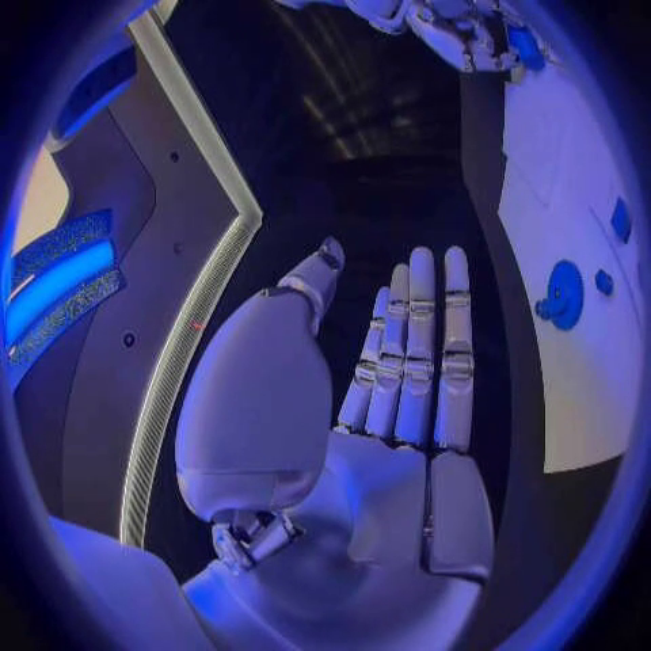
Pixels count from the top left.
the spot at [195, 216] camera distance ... 109.8 centimetres
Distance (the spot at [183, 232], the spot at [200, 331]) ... 64.3 centimetres
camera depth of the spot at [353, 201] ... 113.5 centimetres
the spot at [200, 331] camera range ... 131.8 centimetres
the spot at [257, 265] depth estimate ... 134.3 centimetres
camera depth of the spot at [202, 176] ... 103.6 centimetres
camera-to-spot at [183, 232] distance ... 105.4 centimetres
